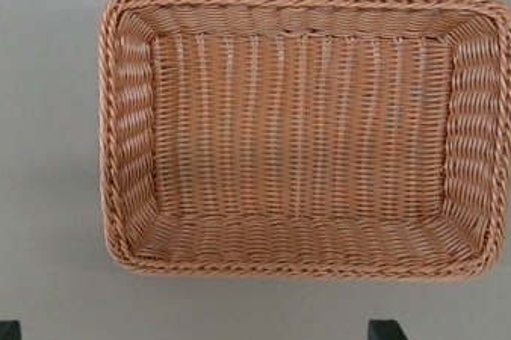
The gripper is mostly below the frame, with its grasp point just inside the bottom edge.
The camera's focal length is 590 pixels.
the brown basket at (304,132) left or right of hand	right
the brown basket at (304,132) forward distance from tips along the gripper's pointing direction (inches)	15.0
